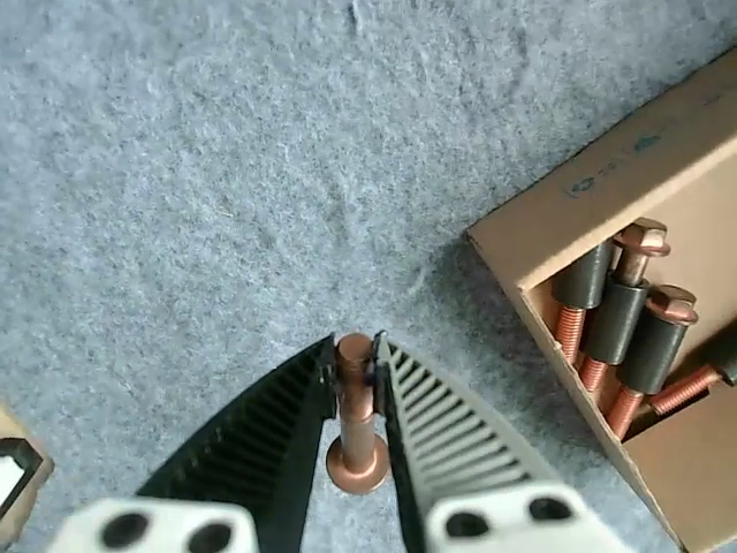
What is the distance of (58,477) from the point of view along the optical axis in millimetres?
220

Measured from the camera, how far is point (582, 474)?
0.254 metres

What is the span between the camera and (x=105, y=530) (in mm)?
71

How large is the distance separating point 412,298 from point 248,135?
87mm

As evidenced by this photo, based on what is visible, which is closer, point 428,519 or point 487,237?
point 428,519

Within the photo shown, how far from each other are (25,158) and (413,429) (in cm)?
15.7

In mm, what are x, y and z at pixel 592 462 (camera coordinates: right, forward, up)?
(109, 252, -90)

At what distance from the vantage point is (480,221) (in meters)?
0.195

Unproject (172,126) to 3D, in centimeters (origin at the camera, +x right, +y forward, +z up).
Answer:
(-6.4, 17.2, 5.0)

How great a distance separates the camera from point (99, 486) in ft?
0.733

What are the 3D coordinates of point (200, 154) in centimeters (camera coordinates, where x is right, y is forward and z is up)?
(-5.6, 17.7, 4.1)

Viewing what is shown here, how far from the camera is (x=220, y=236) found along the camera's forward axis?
0.188 m

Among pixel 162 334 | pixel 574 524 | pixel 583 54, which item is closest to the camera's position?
pixel 574 524

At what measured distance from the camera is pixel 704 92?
16.9 centimetres

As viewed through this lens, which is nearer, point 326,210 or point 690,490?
point 326,210

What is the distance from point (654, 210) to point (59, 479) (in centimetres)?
26.6

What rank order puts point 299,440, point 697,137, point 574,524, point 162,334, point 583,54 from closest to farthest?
point 574,524 → point 299,440 → point 697,137 → point 583,54 → point 162,334

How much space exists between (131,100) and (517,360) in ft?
0.581

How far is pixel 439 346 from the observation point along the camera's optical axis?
21.7 centimetres

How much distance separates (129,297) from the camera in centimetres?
19.3

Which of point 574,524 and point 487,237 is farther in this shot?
point 487,237

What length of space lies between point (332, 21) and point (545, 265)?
101mm

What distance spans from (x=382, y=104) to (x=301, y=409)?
11.4 centimetres
